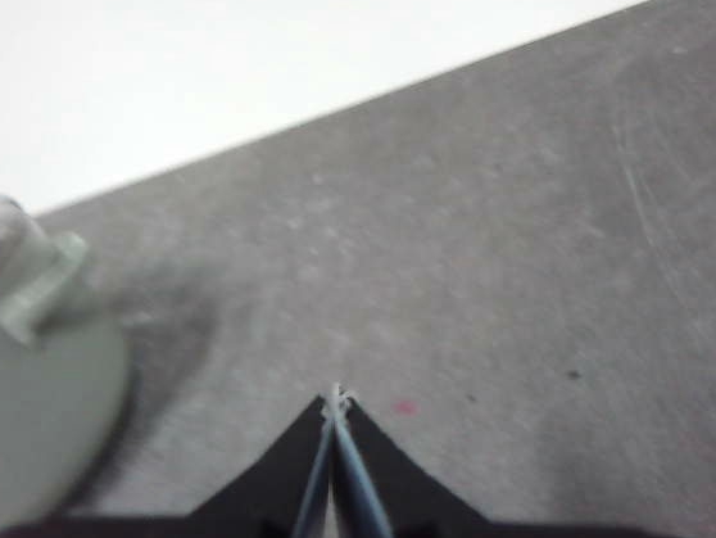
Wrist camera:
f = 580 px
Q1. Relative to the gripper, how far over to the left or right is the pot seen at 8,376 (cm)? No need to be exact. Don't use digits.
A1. Left by seventeen centimetres.

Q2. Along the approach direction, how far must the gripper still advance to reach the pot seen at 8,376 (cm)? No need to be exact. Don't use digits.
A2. Sixteen centimetres.

